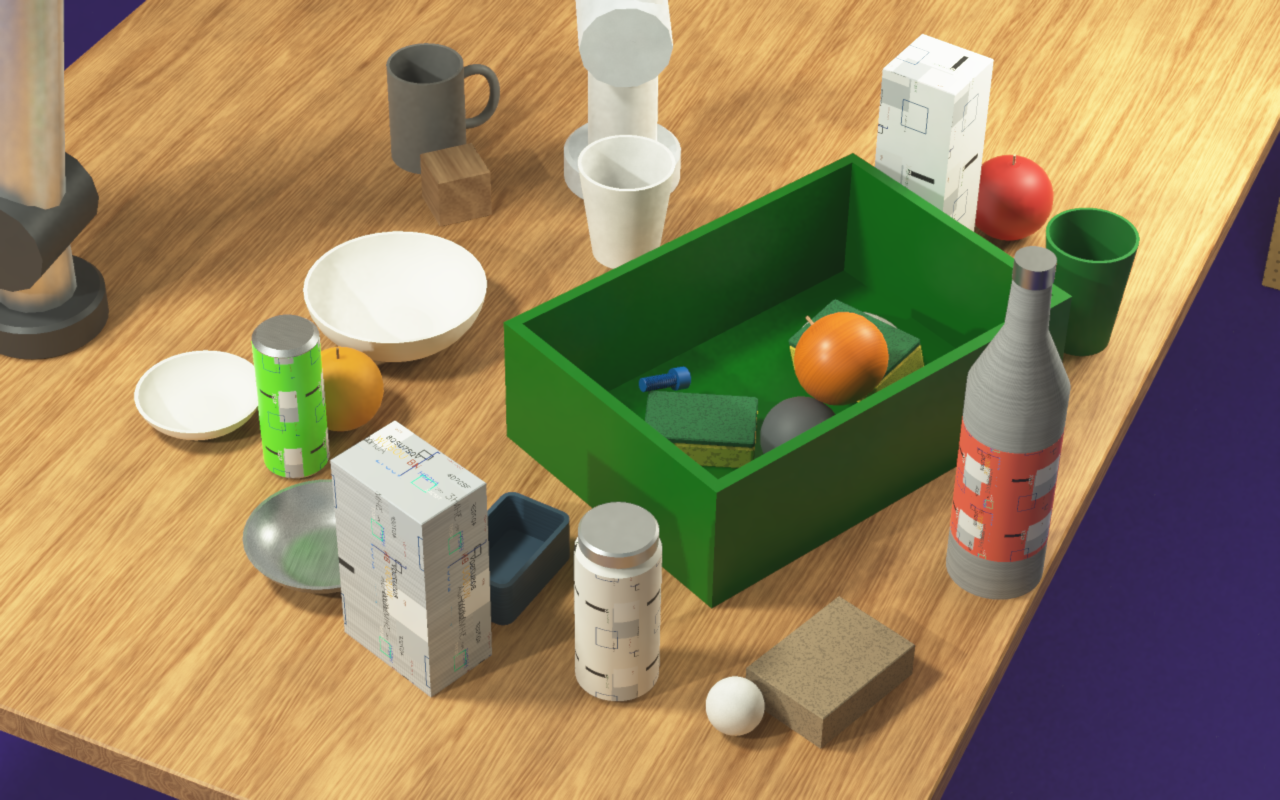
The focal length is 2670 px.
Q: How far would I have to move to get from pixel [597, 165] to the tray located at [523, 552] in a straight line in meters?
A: about 0.44 m
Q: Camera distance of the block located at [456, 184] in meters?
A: about 2.41 m
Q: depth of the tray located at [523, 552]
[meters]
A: about 2.10 m
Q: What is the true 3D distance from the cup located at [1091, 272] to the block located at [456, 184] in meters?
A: about 0.58 m
